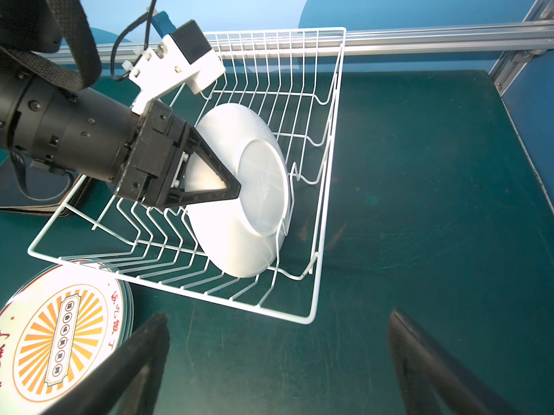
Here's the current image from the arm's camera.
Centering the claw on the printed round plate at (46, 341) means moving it 30.8 centimeters left and 23.1 centimeters down.
